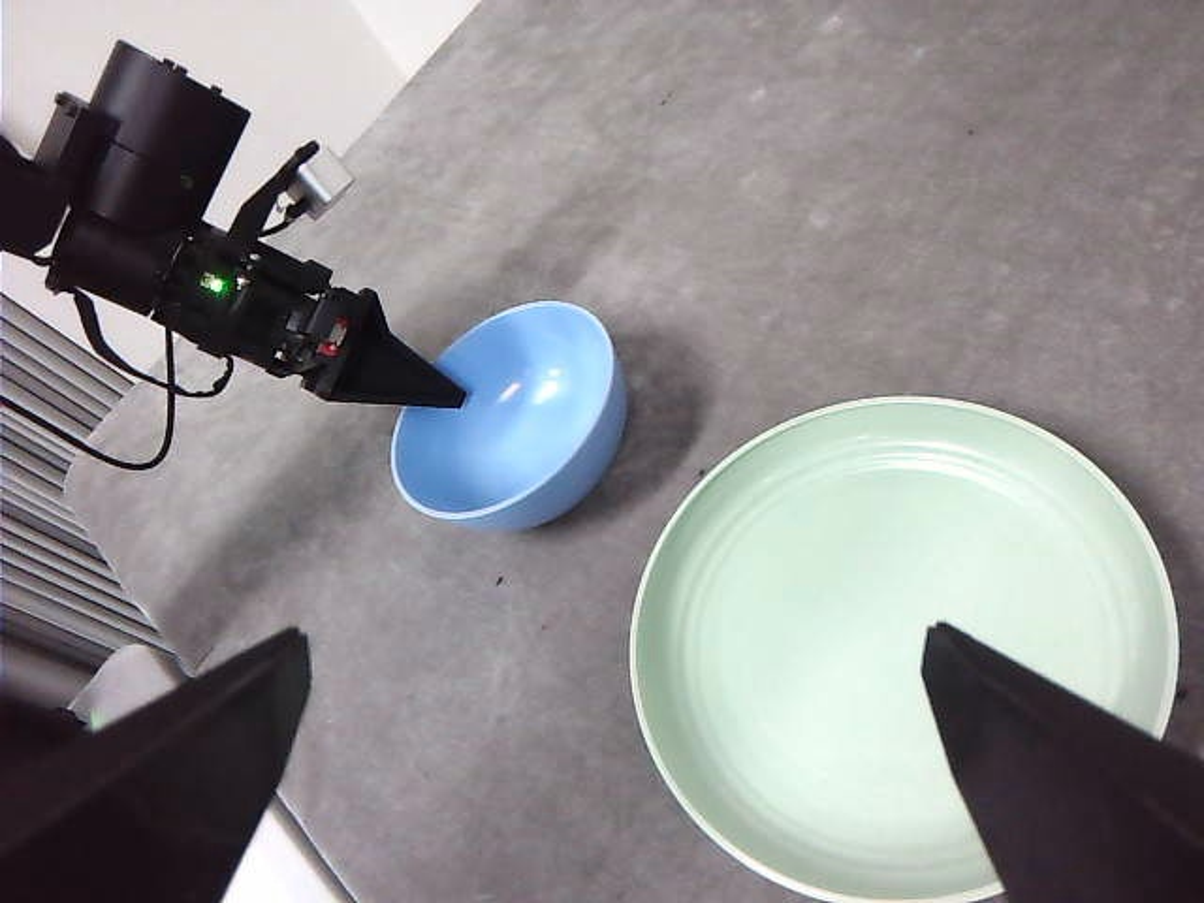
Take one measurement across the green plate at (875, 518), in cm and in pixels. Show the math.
Physical span: about 19.7 cm
Edges: (702, 829), (1085, 459)
Span in the image = sqrt((1085 - 702)^2 + (829 - 459)^2) = 533 px
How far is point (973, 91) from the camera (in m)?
0.481
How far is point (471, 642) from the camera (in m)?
0.435
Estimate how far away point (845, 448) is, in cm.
37.9
